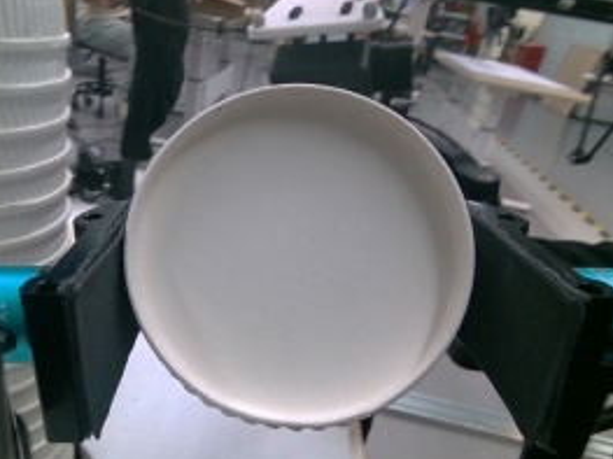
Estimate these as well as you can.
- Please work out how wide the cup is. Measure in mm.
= 63
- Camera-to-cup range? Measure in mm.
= 97
